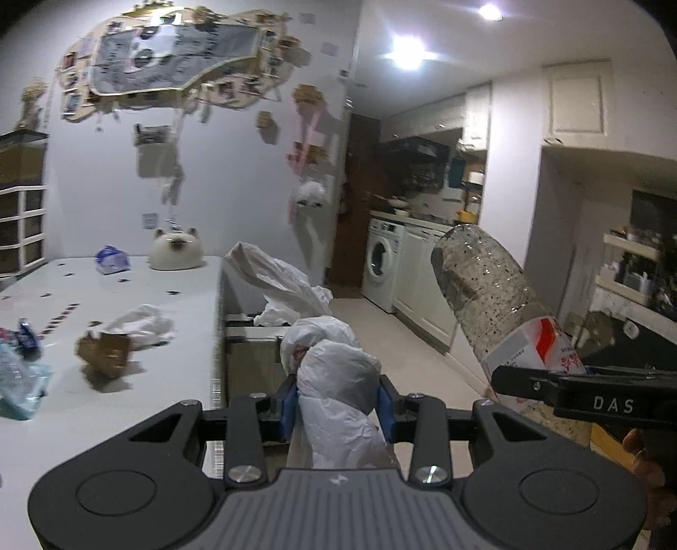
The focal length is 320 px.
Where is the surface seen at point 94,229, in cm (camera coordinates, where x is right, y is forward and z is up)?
(-88.9, 87.2, 29.0)

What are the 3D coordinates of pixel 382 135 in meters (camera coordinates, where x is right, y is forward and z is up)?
(0.484, 3.096, 1.920)

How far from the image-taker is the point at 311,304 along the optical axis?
0.17 meters

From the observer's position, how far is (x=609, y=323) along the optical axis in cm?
107.9

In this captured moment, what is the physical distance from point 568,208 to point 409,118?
1804 mm

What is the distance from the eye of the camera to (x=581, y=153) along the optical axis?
107.0 cm

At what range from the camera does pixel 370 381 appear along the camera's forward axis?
132 mm

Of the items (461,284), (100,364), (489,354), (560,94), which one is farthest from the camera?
(560,94)

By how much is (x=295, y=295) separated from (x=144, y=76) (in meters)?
1.18

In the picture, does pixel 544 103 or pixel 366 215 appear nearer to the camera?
pixel 544 103

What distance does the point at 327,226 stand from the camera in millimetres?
1170

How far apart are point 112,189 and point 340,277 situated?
2826mm

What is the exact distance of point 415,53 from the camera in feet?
4.79

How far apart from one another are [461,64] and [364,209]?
2.04m

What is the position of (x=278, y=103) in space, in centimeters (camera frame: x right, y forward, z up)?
(-21.4, 93.9, 73.5)

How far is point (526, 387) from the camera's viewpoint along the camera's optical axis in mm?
152

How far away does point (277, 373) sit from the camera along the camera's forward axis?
1.05 metres

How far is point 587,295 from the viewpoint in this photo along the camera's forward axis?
1534 millimetres

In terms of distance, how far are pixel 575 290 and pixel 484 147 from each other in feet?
3.58

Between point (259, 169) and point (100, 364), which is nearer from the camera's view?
point (100, 364)

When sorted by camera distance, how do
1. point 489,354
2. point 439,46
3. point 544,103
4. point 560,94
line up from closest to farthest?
1. point 489,354
2. point 560,94
3. point 544,103
4. point 439,46

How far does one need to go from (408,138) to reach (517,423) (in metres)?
3.10

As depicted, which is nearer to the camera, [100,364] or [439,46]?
[100,364]
